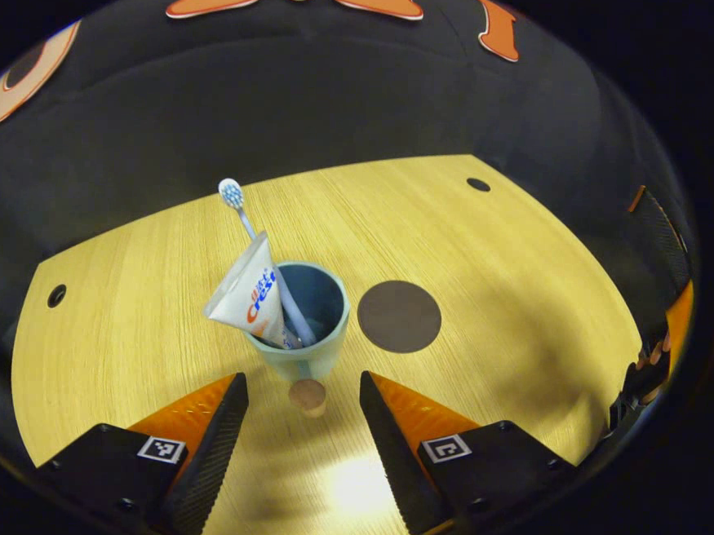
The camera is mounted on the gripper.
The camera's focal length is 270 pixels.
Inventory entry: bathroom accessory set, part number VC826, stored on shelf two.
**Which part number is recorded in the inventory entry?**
VC826

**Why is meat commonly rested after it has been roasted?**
Resting allows the meat to retain more of its juices when it is carved.

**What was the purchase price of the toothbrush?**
The photo cannot show that.

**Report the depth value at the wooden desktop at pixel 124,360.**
23.1 centimeters.

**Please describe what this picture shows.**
A robot's gripper is positioned over a light wooden surface on which a cup holds a toothbrush and a tube of Crest toothpaste, with a dark round disc beside it.

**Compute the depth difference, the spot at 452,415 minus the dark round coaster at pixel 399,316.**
-23.4 centimeters.

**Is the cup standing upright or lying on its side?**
The cup is standing upright.

